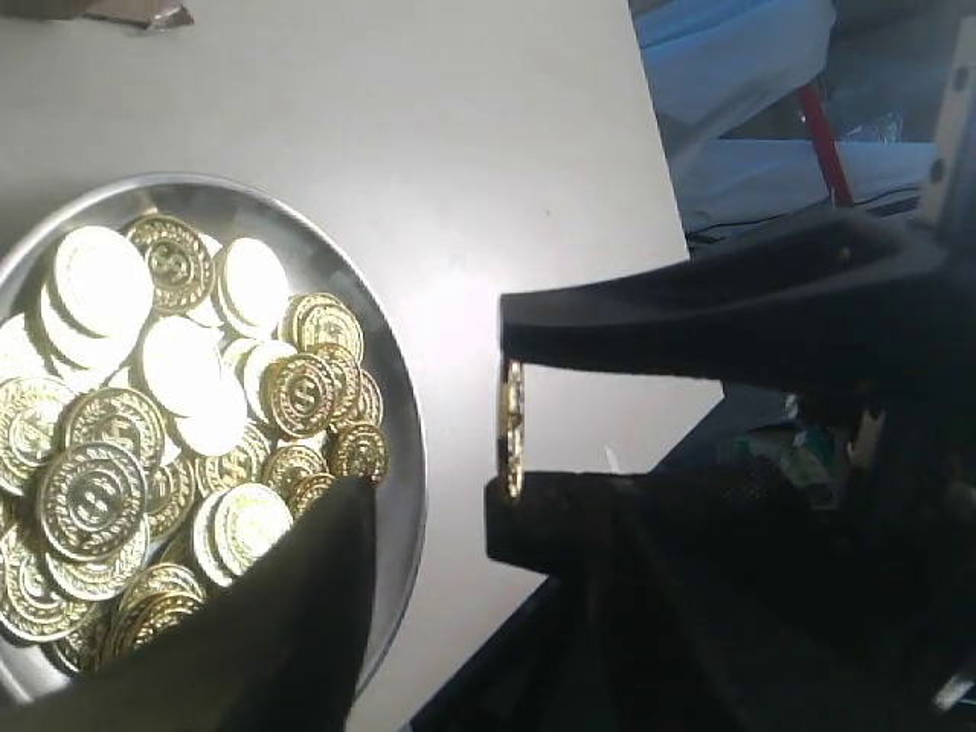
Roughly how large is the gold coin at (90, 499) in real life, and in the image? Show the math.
Physical size ≈ 3.3 cm
Edge pixels: (90, 444), (90, 560)
Size in the image = 560 − 444 = 116 px
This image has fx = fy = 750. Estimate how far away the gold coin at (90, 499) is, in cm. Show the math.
Distance = focal length × physical size ÷ size in the image = 750 × 3.3 ÷ 116 = 21.3 cm
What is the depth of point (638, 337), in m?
0.127
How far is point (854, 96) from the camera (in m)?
3.225
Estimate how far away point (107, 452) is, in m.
0.230
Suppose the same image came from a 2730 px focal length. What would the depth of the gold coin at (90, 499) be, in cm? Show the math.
Distance = focal length × physical size ÷ size in the image = 2730 × 3.3 ÷ 116 = 77.7 cm
